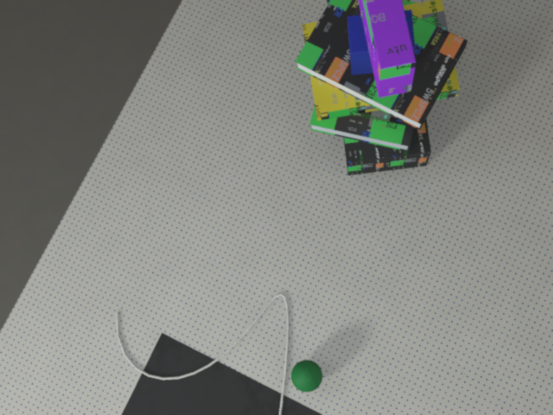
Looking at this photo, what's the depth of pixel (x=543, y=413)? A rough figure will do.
roughly 967 millimetres

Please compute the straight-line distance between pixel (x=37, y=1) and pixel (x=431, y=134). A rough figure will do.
roughly 1579 millimetres

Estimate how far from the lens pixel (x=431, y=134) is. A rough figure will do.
roughly 1052 millimetres

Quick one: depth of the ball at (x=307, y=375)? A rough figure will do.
roughly 970 millimetres

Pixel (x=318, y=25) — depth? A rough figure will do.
roughly 937 millimetres

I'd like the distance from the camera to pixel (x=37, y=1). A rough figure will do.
roughly 2206 millimetres

